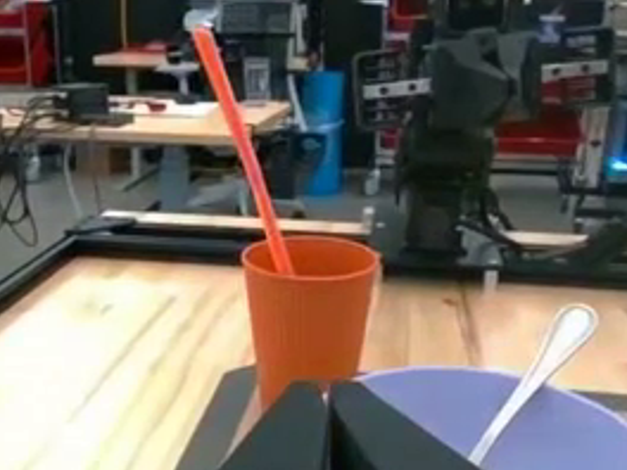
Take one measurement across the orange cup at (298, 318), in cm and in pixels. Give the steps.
True size: about 6.6 cm
Endpoints: (253, 325), (366, 310)
Size in the image = sqrt((366 - 253)^2 + (325 - 310)^2) = 114 px
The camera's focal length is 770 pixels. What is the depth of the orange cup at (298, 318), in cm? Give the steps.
Depth = focal length * true size / size in the image = 770 * 6.6 / 114 = 44.6 cm
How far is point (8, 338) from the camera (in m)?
0.608
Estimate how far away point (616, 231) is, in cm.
72.1
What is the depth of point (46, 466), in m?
0.442
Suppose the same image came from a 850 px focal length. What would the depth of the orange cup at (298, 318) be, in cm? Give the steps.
Depth = focal length * true size / size in the image = 850 * 6.6 / 114 = 49.2 cm
